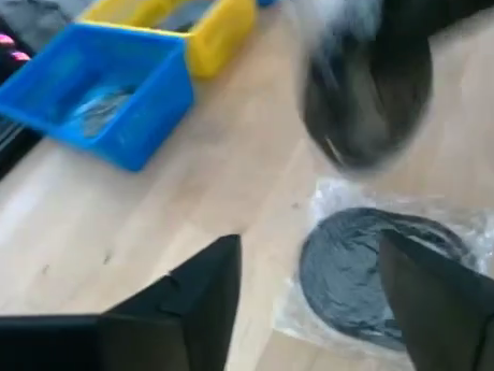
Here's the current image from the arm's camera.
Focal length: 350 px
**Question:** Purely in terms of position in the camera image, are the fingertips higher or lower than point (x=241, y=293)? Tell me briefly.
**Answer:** In the camera image, the fingertips appear higher than point (x=241, y=293).

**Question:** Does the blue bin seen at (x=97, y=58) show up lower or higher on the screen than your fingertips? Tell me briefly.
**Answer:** The blue bin seen at (x=97, y=58) is higher in the image.

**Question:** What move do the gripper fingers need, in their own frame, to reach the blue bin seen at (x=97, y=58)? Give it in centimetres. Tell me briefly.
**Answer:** 19.3 centimetres to the left, 5.3 centimetres up and 27.7 centimetres forward.

